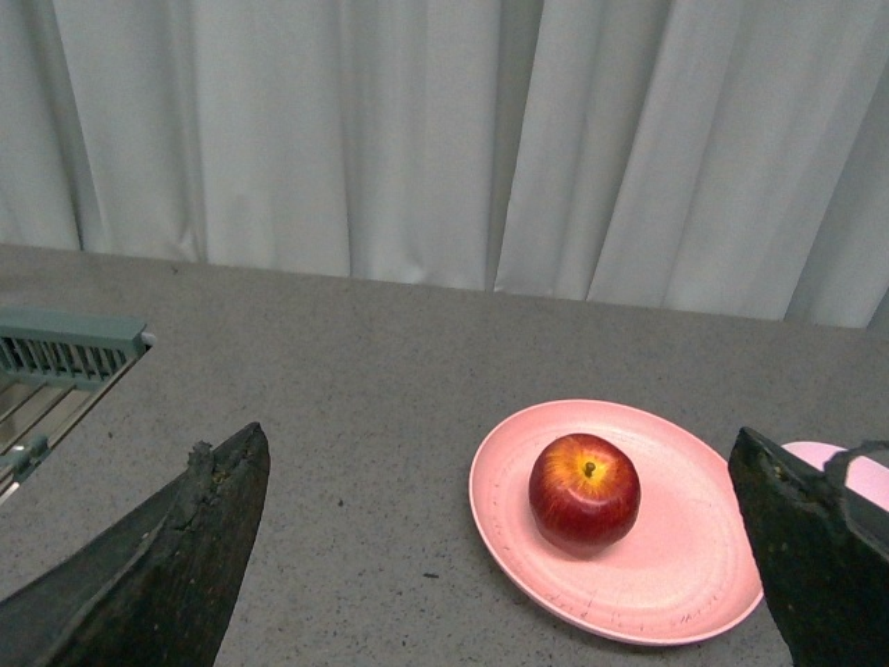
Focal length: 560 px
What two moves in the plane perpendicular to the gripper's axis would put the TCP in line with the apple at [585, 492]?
The in-plane displacement from the gripper axis to the apple at [585, 492] amounts to 8.7 cm to the right and 21.1 cm down.

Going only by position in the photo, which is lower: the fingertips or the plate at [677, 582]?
The plate at [677, 582] is lower in the photo.

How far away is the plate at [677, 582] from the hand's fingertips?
36.5 cm from the fingertips.

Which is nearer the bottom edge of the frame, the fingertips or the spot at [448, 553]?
The spot at [448, 553] is closer to the bottom edge than the fingertips.

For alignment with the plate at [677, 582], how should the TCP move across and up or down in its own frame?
Shift 15.7 cm to the right and 27.9 cm down.

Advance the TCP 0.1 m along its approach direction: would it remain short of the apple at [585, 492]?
Yes.

